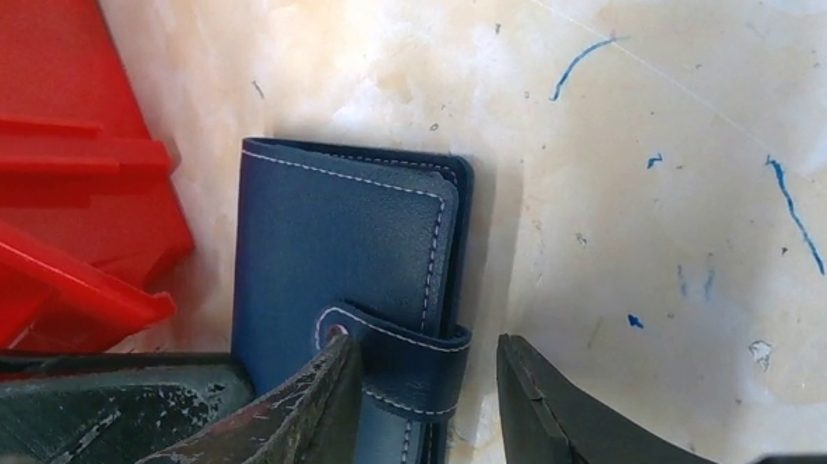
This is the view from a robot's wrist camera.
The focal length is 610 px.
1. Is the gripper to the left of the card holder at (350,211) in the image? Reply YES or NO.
NO
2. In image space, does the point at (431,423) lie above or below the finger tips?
below
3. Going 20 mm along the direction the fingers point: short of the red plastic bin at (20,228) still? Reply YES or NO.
YES
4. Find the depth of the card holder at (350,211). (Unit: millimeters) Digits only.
157
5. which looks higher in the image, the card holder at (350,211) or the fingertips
the card holder at (350,211)
